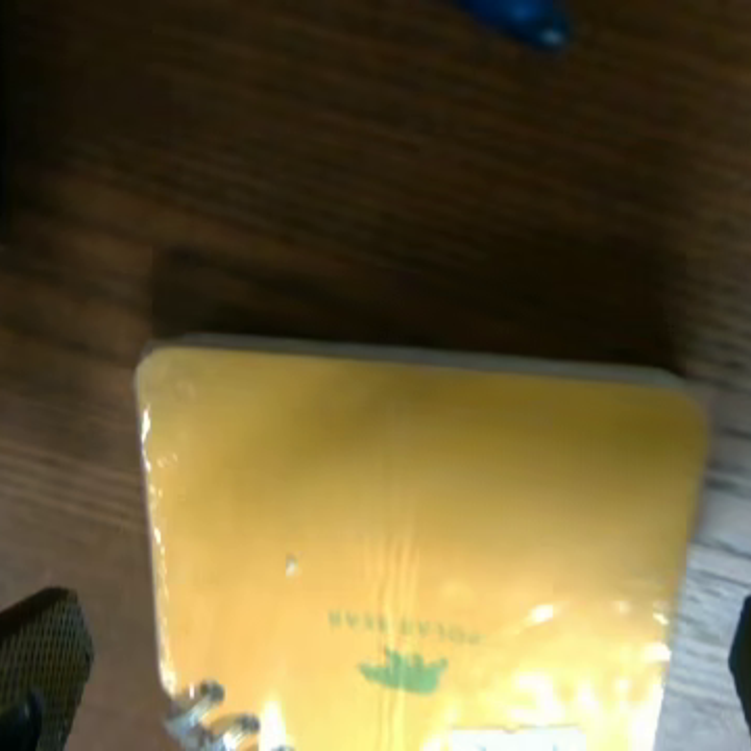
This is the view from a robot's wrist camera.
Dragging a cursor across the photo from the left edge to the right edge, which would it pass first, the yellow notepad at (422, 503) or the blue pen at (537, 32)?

the yellow notepad

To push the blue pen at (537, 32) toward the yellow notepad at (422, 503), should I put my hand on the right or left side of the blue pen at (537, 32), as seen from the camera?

right

